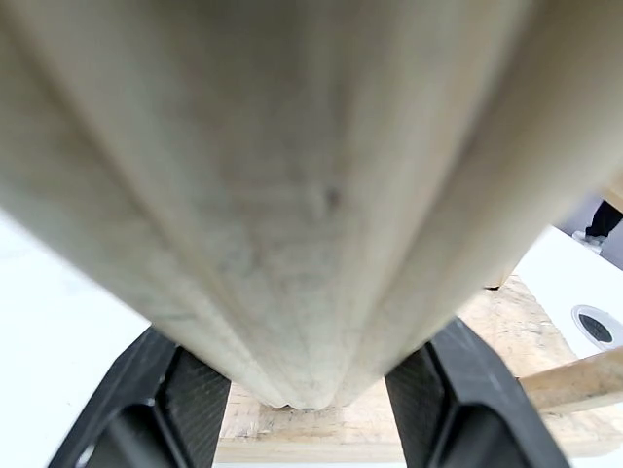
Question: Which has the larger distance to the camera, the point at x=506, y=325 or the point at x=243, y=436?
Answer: The point at x=506, y=325.

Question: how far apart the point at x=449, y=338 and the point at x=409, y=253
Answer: 27 mm.

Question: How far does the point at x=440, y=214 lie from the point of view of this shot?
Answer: 42 mm.

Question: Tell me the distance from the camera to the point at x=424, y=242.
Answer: 46 mm.

